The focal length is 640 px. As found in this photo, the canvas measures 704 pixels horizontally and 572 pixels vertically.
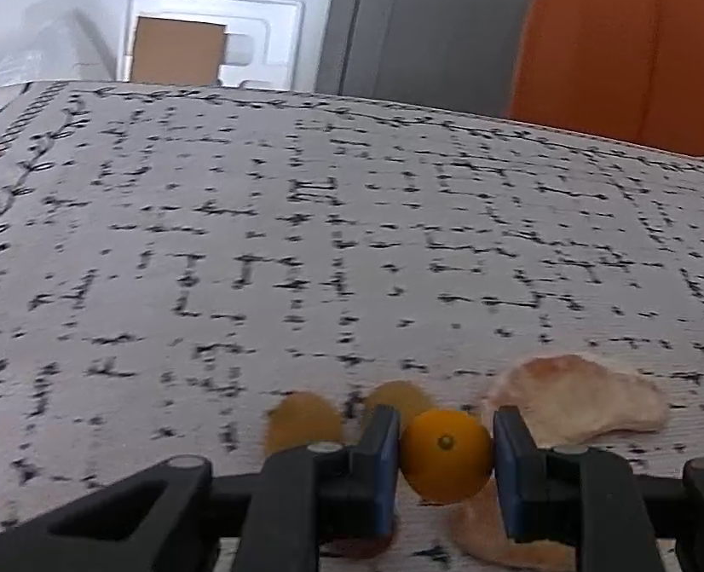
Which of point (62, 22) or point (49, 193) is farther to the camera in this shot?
point (62, 22)

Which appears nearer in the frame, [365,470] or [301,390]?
[365,470]

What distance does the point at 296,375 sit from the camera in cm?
22.5

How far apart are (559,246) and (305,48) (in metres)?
1.392

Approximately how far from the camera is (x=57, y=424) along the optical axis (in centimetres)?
19.0

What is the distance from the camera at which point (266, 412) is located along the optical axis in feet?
0.695

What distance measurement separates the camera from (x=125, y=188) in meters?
0.312

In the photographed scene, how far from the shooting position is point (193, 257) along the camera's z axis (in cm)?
27.4

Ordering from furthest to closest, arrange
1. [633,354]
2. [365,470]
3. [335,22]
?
[335,22] > [633,354] > [365,470]

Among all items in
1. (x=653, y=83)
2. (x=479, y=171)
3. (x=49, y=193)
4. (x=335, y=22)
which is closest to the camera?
(x=49, y=193)

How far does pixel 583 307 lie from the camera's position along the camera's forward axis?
283 mm

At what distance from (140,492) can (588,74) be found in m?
0.705

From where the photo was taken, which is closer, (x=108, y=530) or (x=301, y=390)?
(x=108, y=530)

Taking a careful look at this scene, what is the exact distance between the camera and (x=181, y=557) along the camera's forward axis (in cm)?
7.8

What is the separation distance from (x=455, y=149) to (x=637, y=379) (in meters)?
0.227

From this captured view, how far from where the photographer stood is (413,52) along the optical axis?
61.97 inches

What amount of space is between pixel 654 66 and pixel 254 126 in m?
0.586

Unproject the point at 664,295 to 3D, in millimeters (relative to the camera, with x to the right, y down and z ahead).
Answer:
(163, 6, 304)

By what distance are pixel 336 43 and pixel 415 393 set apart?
149.9 centimetres

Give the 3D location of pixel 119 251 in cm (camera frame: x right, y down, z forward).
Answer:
(-10.4, -1.5, 27.0)

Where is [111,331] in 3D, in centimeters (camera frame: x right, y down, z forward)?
(-9.2, 1.7, 22.8)

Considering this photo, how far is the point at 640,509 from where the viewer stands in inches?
3.03

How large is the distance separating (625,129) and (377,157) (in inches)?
19.27
